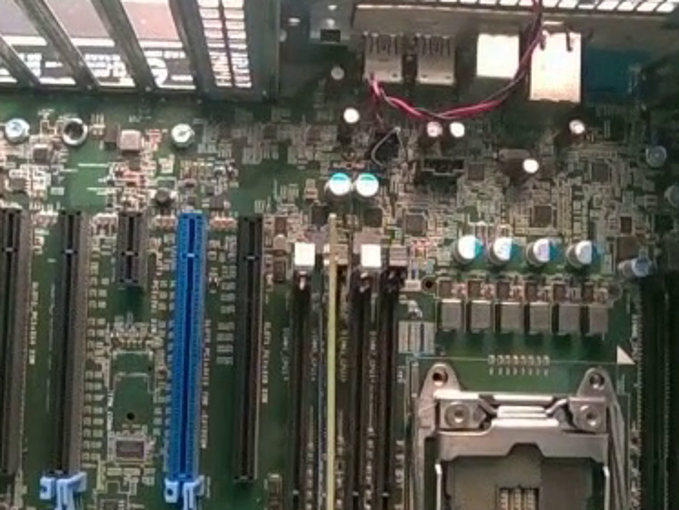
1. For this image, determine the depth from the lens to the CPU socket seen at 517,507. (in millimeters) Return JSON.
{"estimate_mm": 247}
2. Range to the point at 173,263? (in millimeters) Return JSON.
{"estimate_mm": 251}
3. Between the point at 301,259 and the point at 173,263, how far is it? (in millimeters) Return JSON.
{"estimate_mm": 48}
